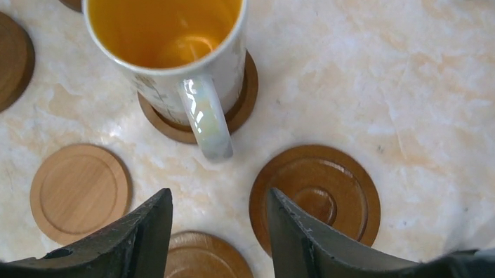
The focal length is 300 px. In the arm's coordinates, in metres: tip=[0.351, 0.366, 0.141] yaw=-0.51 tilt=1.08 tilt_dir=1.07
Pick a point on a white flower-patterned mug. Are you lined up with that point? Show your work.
White flower-patterned mug: pixel (139, 15)
Where the gripper would land if it went straight down: (224, 204)
Error right in the image ≈ -0.054 m
Error up in the image ≈ 0.120 m
Image right, in the arm's axes = (cos(yaw), sin(yaw)) = (cos(-0.51), sin(-0.51)) = (0.873, -0.488)
Image up, in the arm's axes = (-sin(yaw), cos(yaw)) = (0.488, 0.873)
Move = error right × image right + error up × image up = -0.054 × (0.873, -0.488) + 0.120 × (0.488, 0.873) = (0.011, 0.131) m
Target = tip + move = (0.351, 0.366) + (0.011, 0.131) = (0.362, 0.497) m
Length of the move = √(0.011² + 0.131²) = 0.131 m
Lined up (within 0.02 m)? 0.131 ≥ 0.02, so no
